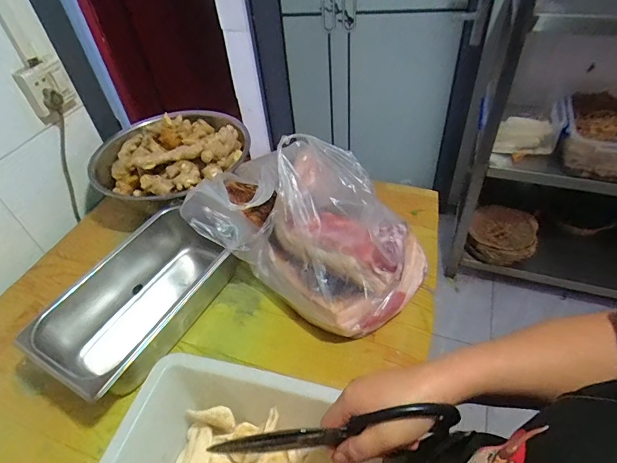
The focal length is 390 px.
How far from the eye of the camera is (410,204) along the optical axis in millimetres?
788

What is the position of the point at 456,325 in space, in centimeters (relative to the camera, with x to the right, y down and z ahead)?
(55.1, 35.0, 146.4)

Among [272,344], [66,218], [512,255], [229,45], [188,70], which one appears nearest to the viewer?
[272,344]

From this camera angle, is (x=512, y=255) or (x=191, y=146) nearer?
(x=191, y=146)

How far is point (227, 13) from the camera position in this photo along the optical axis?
1.496 meters

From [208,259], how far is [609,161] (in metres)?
1.166

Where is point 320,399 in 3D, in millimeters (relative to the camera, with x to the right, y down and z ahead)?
(14, 187, 437)

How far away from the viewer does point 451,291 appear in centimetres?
156.1

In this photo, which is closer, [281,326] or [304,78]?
[281,326]

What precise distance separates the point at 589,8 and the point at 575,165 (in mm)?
444

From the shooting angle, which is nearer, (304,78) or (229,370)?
(229,370)

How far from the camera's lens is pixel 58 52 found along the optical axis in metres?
0.764

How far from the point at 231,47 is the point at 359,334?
1.409 meters

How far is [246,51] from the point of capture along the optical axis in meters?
1.549

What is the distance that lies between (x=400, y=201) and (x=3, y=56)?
2.543 feet

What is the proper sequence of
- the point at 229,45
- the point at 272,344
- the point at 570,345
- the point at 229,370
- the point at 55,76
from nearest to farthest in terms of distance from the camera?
the point at 570,345, the point at 229,370, the point at 272,344, the point at 55,76, the point at 229,45

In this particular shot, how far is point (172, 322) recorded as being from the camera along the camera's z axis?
1.943 feet

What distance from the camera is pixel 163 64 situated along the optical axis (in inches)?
80.55

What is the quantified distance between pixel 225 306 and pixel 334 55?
115.6 cm

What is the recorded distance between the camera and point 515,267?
4.872 ft

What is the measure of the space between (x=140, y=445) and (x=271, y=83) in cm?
143.7

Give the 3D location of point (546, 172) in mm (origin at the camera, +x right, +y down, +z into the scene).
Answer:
(728, -180, 1205)

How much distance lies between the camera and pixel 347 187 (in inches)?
23.20
